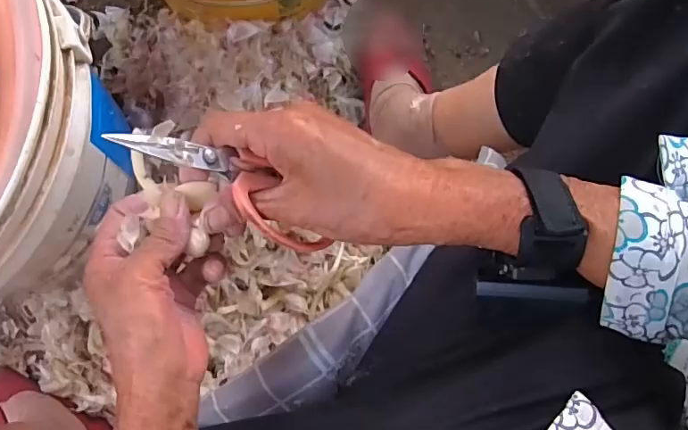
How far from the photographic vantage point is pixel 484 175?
280mm

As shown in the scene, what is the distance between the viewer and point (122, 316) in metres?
0.255

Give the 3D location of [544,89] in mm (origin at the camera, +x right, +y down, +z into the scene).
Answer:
(153, -98, 389)

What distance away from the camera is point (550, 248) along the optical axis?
0.261 meters

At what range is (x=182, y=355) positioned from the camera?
269mm

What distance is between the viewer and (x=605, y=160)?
0.313 metres

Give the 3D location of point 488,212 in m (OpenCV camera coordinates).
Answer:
(0.071, -0.003, 0.264)

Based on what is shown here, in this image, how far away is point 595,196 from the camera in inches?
10.48

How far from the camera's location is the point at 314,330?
0.365m

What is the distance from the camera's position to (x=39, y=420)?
48.9cm

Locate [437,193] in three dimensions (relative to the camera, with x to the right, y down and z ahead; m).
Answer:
(0.045, -0.011, 0.265)

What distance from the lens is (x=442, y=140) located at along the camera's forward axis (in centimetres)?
51.1
